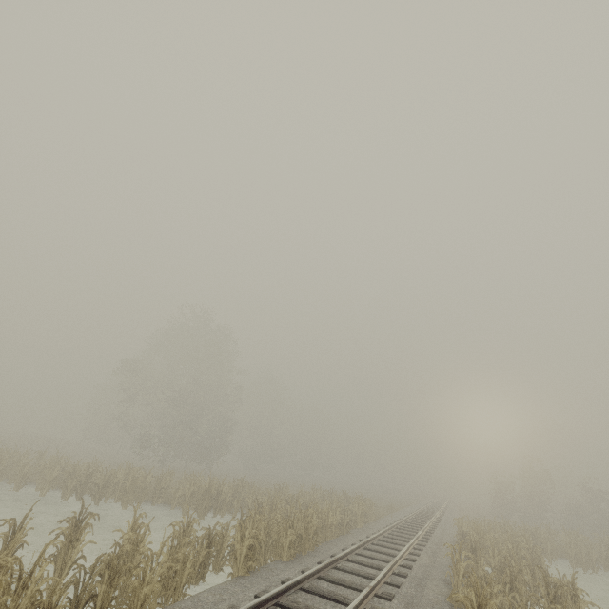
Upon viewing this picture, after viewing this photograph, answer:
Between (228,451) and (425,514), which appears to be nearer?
(425,514)

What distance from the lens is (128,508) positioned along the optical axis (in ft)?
54.6

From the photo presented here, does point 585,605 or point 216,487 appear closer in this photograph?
point 585,605

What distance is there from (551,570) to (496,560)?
9.40 meters

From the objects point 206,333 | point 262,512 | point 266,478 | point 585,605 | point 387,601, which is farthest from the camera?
point 266,478

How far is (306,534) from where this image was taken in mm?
11203

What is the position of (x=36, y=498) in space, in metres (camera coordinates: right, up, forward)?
(-14.09, -10.18, 16.02)

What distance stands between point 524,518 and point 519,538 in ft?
78.0

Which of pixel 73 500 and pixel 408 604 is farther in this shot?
pixel 73 500

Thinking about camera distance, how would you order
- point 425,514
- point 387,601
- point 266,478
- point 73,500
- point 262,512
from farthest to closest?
1. point 266,478
2. point 425,514
3. point 73,500
4. point 262,512
5. point 387,601

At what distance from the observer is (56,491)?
18.0 metres

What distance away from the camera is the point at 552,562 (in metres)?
19.2

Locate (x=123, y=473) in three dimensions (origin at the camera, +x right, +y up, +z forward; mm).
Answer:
(-10595, -9872, 17797)
